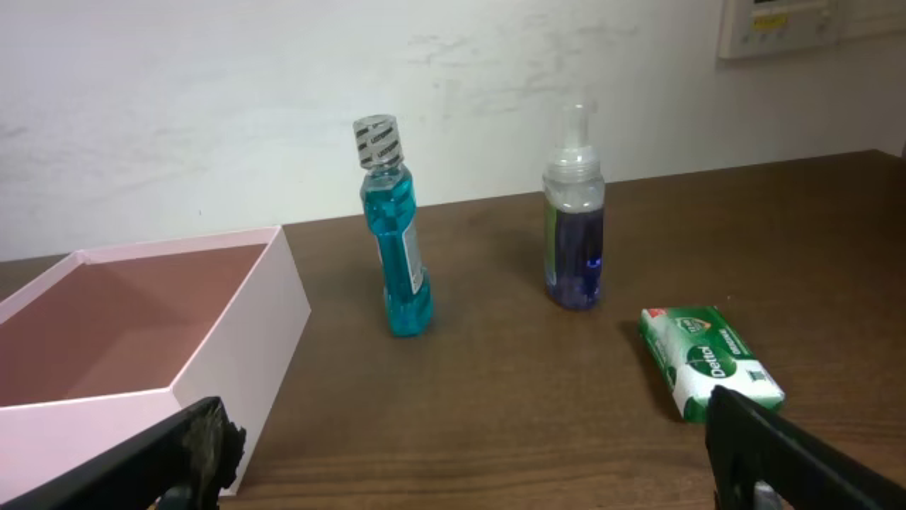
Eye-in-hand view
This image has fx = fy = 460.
[request] Turn this photo 90° to the right: does the green Dettol pack end up below or above the blue mouthwash bottle at (388, 193)?
[reply] below
[request] If someone blew on the green Dettol pack from the side facing the middle of the photo, which way would it drift in the image, left or right?
[reply] right
[request] If I draw an arrow from the gripper to the blue mouthwash bottle at (388, 193), does it point right or left?
[reply] left
[request] Sweeping upward from the bottom border of the picture, would the green Dettol pack be reached before the blue mouthwash bottle at (388, 193)?
[reply] yes
